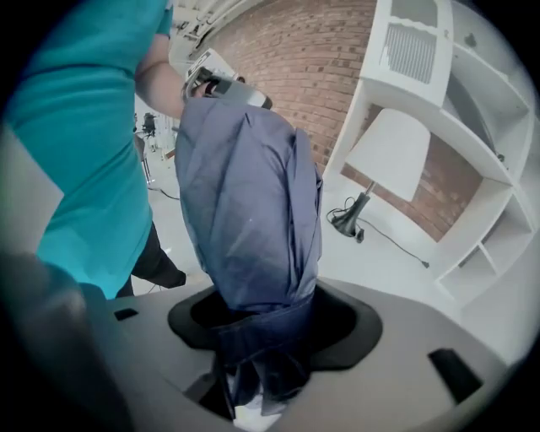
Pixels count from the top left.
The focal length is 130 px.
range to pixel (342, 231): 38.5 centimetres.
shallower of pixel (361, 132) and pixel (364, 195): Pixel (364, 195).
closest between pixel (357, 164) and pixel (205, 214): Pixel (205, 214).
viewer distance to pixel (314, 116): 69.8 centimetres.
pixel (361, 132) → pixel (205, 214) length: 86.0 centimetres.
